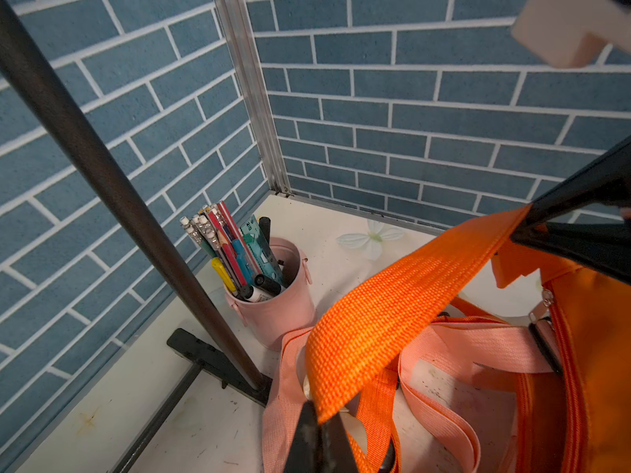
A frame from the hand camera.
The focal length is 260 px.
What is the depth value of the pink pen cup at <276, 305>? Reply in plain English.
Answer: The pink pen cup at <276, 305> has a depth from the camera of 27.5 centimetres.
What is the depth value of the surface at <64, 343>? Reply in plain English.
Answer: The surface at <64, 343> has a depth from the camera of 35.2 centimetres.
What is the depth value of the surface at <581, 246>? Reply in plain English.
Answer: The surface at <581, 246> has a depth from the camera of 13.0 centimetres.
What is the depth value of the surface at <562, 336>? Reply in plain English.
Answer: The surface at <562, 336> has a depth from the camera of 19.7 centimetres.
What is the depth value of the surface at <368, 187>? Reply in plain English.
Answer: The surface at <368, 187> has a depth from the camera of 52.1 centimetres.
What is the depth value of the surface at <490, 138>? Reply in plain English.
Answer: The surface at <490, 138> has a depth from the camera of 36.6 centimetres.
